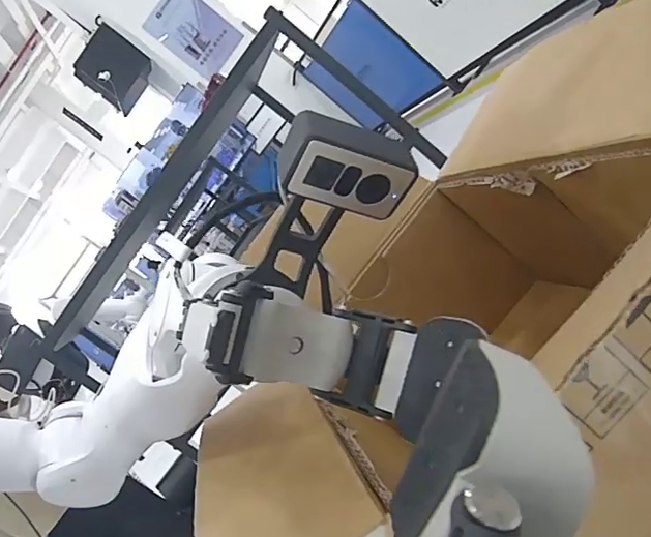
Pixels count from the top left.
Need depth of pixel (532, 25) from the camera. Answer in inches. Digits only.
127.8
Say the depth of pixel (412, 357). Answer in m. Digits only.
0.239
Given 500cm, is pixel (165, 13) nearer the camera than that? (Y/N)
Y
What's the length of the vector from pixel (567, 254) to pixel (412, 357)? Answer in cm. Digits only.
31.2
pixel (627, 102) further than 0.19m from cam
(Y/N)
Y
